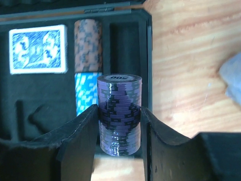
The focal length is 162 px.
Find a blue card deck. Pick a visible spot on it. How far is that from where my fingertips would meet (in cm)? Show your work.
Where the fingertips would meet: pixel (119, 109), depth ≈ 14.9 cm
Blue card deck: pixel (38, 49), depth ≈ 23.4 cm
Ahead = object depth - fingertip depth = 23.4 - 14.9 = 8.5 cm
Right of the fingertips ≈ -12.1 cm
Down from the fingertips ≈ -7.6 cm
Total distance = √(ahead² + right² + down²) = √(8.5² + (-12.1)² + (-7.6)²) = 16.6 cm
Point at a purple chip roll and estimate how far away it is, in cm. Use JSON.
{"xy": [119, 113], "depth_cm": 13.3}
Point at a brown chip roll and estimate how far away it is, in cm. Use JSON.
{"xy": [88, 45], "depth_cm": 21.2}
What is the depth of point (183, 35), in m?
0.258
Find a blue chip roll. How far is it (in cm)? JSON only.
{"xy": [86, 92], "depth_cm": 21.4}
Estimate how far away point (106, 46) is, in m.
0.223
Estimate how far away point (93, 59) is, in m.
0.214
